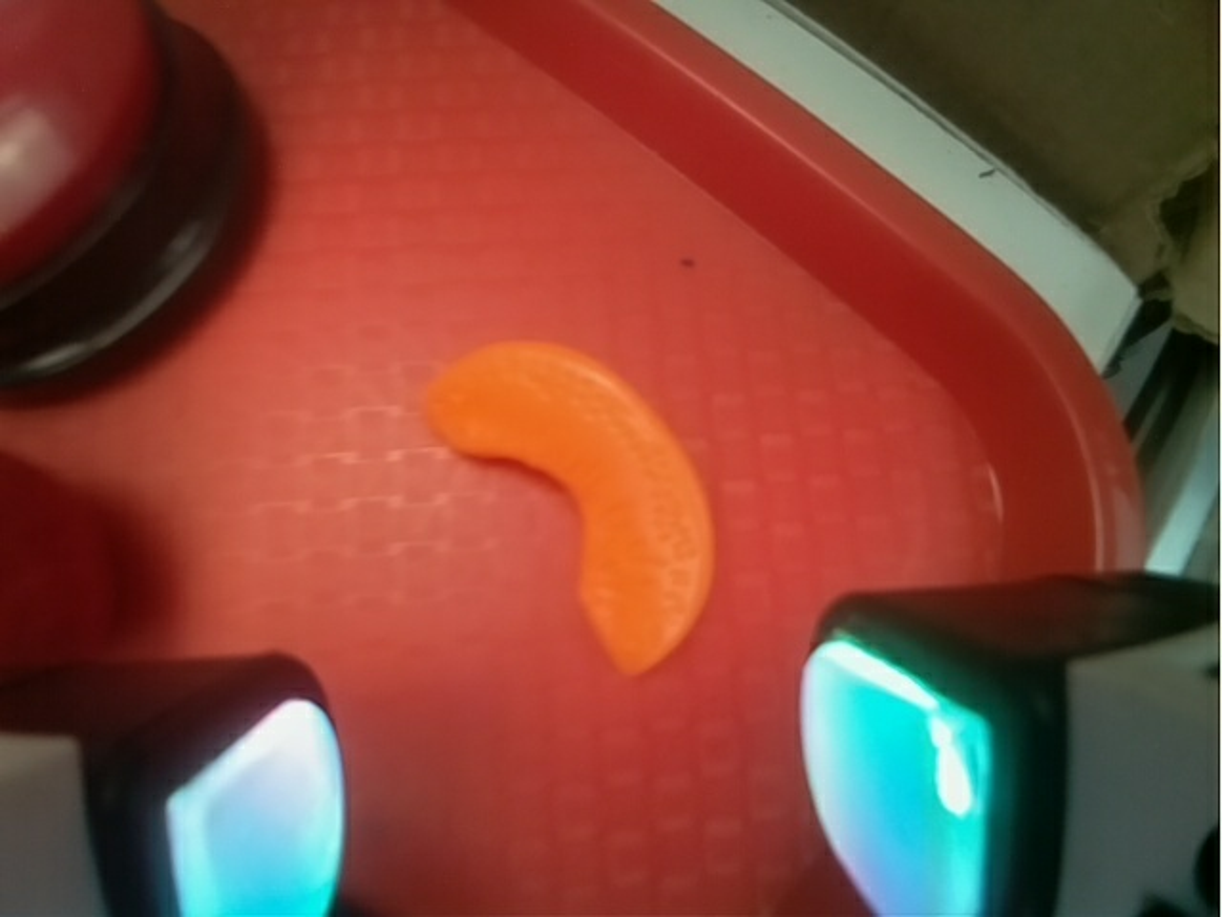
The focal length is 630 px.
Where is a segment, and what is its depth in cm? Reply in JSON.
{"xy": [596, 490], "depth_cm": 10.2}
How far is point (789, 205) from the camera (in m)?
0.121
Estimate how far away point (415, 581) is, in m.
0.109
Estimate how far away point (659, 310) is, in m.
0.122
